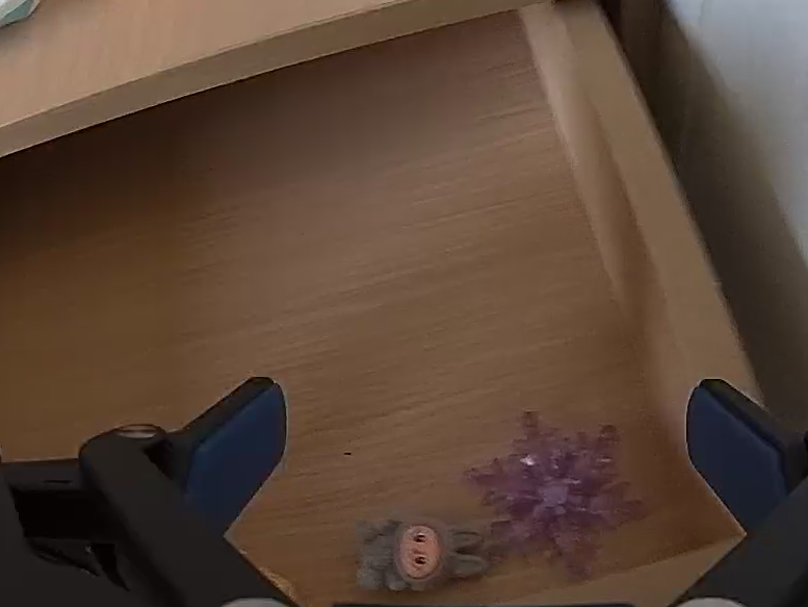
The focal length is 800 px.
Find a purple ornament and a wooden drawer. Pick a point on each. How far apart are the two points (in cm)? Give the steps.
Purple ornament: at (555, 494), depth ≈ 30.0 cm
Wooden drawer: at (446, 234), depth ≈ 36.9 cm
Offset across the image ≈ 11.0 cm
Depth offset = 36.9 − 30.0 = 6.9 cm
Distance = √(offset across the image² + depth offset²) = √(11.0² + 6.9²) = 13.0 cm
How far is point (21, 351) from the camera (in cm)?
36.9
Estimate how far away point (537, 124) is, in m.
0.39
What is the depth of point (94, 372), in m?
0.36
